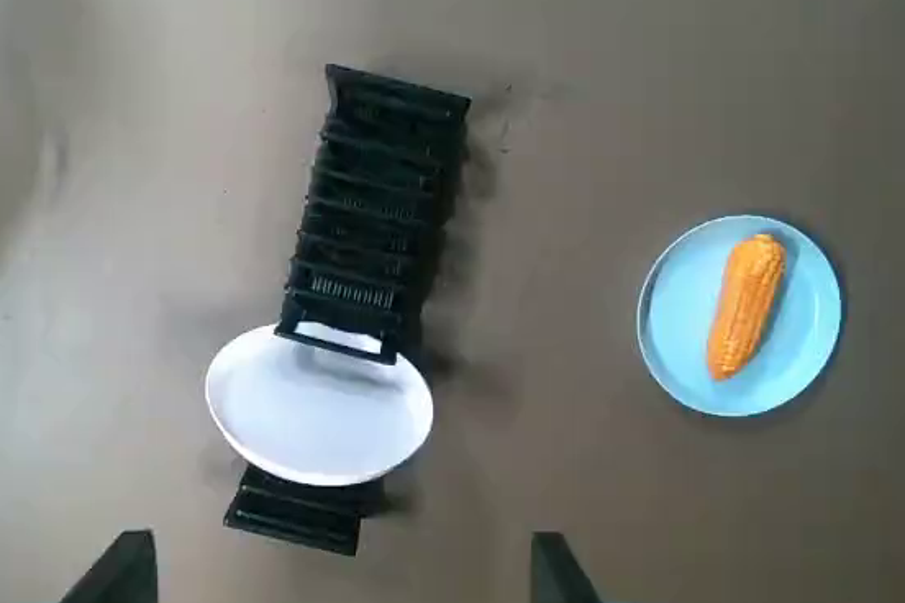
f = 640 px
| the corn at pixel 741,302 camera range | 55.1 cm |
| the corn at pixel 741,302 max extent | 13.2 cm |
